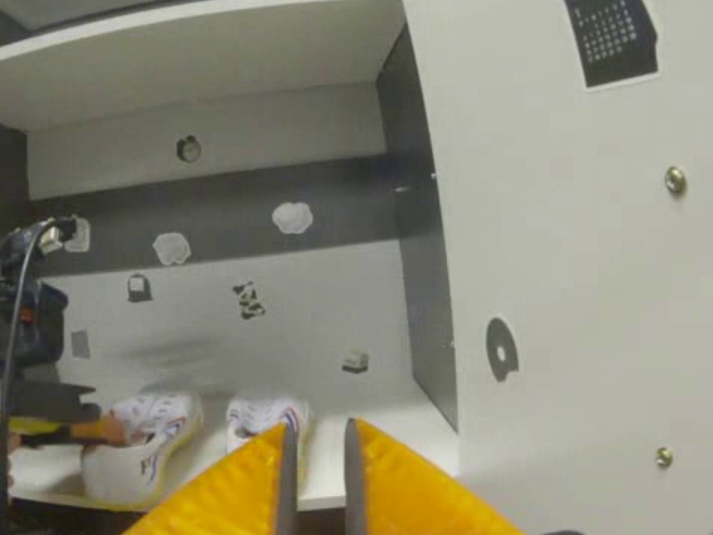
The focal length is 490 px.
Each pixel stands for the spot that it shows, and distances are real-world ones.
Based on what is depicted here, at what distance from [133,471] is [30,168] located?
483 millimetres

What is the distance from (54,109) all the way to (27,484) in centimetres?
48.3

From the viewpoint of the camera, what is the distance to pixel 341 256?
0.604 meters

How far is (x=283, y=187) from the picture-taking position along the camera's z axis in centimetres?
58.9

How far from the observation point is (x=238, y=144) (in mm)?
579

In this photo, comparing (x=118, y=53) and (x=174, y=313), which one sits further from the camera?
(x=174, y=313)

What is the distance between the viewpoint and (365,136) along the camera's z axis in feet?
1.960

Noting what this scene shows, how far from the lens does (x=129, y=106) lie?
52.6cm

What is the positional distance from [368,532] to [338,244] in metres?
0.525

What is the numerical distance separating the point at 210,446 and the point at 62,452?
0.537ft

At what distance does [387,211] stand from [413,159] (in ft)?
0.486

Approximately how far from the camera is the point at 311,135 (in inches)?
23.20

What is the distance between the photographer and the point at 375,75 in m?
0.557

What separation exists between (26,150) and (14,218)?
0.122 m

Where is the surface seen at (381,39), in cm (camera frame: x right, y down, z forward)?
(3.0, -25.5, 42.8)

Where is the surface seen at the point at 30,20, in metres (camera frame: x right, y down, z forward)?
(-0.445, -0.380, 0.464)

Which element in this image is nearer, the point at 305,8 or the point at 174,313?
the point at 305,8

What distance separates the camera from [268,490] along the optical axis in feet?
0.344

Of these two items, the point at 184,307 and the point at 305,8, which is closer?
the point at 305,8

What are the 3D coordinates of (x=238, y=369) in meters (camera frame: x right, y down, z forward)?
(-0.150, 0.153, 0.595)

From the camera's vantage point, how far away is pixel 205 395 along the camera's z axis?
0.591m
